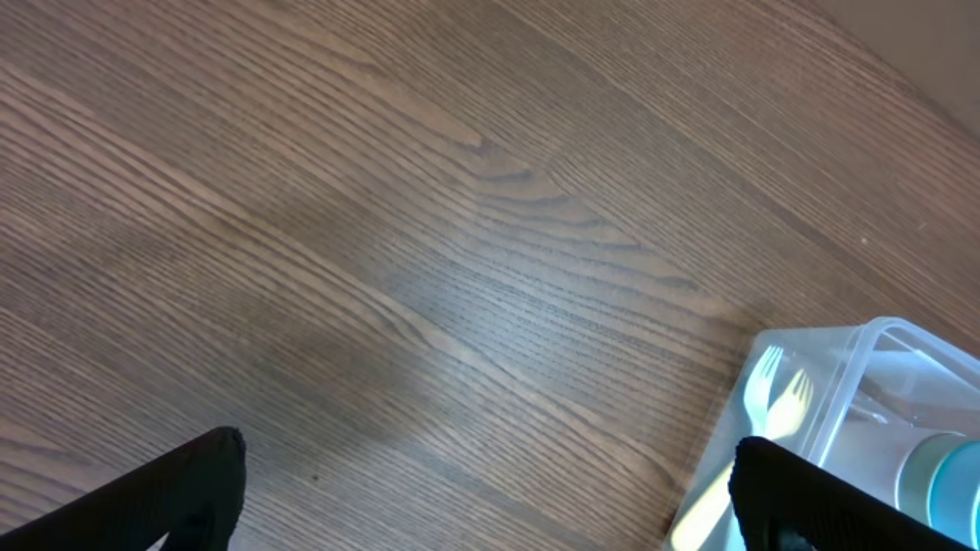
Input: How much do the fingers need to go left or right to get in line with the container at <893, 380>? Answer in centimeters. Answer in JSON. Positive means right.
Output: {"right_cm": 28.2}
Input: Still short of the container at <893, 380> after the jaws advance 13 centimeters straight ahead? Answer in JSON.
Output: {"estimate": true}
